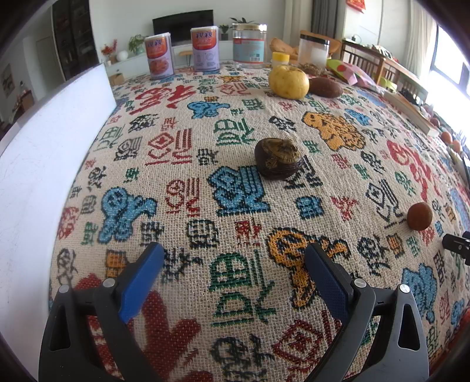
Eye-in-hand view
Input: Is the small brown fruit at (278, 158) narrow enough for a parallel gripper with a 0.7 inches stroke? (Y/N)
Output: N
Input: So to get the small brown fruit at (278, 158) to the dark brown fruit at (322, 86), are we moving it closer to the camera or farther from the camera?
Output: farther
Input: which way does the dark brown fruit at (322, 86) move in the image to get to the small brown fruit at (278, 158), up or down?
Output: down
